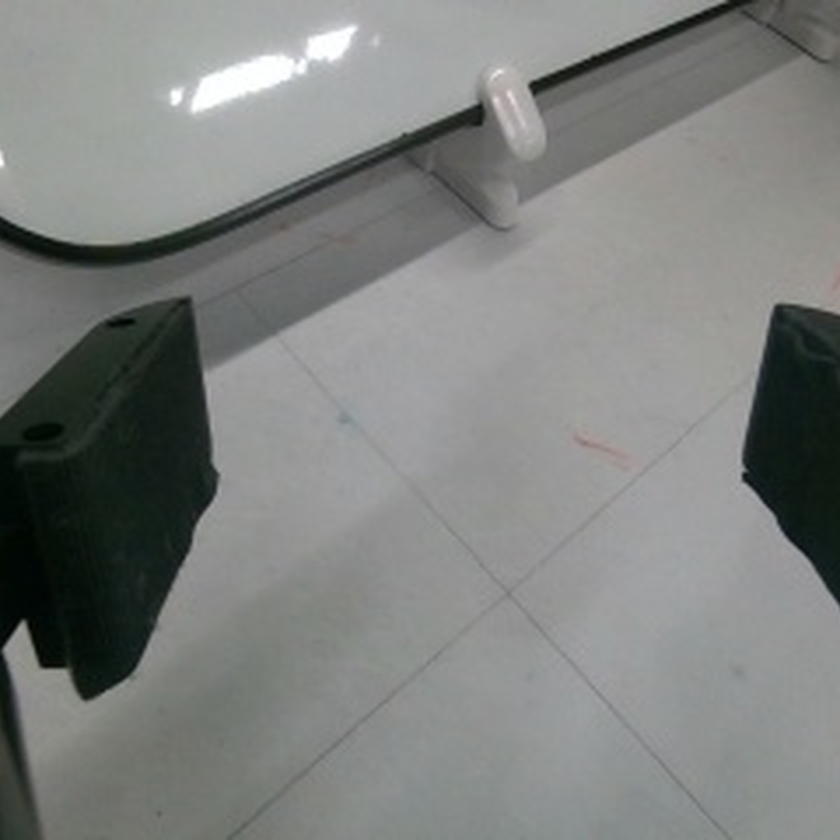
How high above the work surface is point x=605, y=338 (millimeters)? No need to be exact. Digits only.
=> 0
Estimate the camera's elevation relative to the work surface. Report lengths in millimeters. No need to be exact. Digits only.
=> 138
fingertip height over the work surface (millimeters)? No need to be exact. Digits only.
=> 52
